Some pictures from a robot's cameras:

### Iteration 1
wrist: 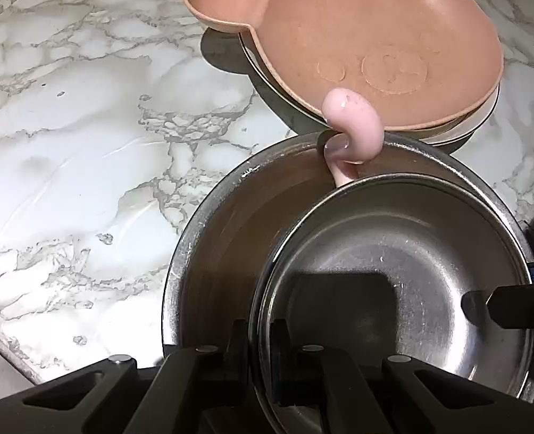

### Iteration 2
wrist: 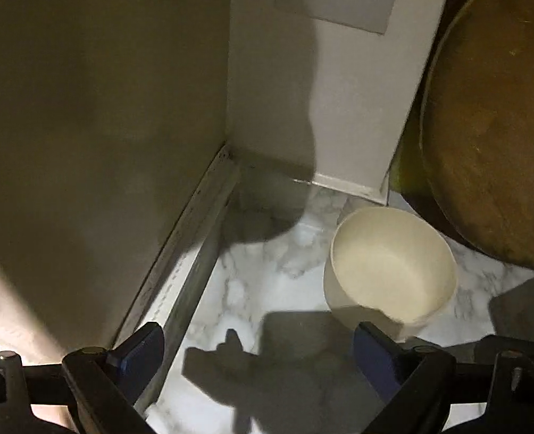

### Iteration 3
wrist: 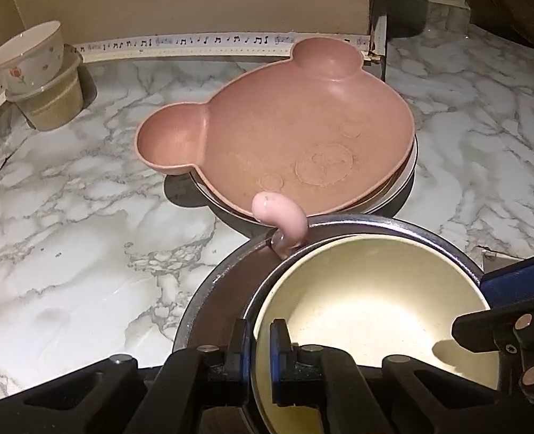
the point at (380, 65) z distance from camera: 39.2 cm.
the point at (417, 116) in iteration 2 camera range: 27.5 cm.
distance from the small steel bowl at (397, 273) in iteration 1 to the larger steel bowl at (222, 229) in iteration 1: 8.1 cm.
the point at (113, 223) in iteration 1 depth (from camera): 22.9 cm.
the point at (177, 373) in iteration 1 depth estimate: 8.7 cm.
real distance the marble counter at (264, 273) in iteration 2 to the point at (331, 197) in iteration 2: 8.9 cm.
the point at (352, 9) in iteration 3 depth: 36.8 cm.
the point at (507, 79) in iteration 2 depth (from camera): 21.7 cm.
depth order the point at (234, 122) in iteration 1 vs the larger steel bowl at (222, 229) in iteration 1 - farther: The point at (234, 122) in iteration 1.
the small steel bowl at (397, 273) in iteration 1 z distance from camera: 17.3 cm.
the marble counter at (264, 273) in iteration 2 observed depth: 35.2 cm.
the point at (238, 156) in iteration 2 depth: 34.8 cm.
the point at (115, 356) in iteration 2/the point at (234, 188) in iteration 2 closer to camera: The point at (115, 356) in iteration 2.
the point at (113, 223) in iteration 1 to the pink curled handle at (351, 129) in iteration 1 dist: 15.4 cm.
